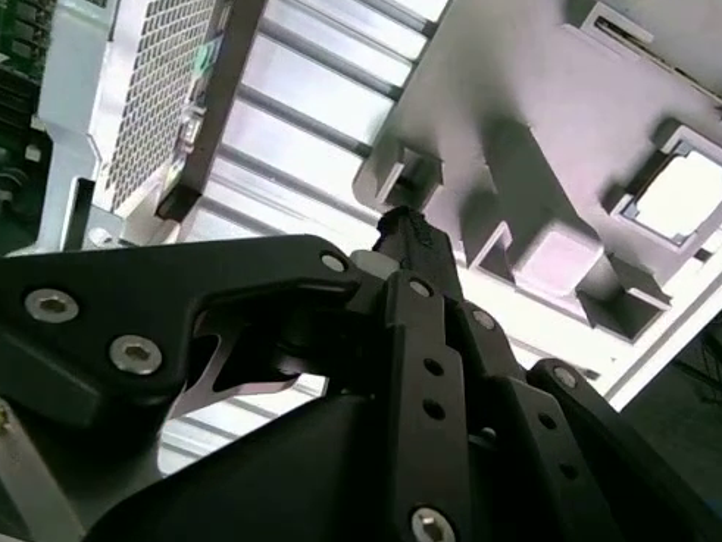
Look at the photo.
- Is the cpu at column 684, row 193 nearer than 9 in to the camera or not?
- no
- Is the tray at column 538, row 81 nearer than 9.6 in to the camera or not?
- no
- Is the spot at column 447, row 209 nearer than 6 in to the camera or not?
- no
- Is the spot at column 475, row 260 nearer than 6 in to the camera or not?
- no
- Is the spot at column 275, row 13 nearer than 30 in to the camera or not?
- yes
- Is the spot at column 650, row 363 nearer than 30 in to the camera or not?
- yes
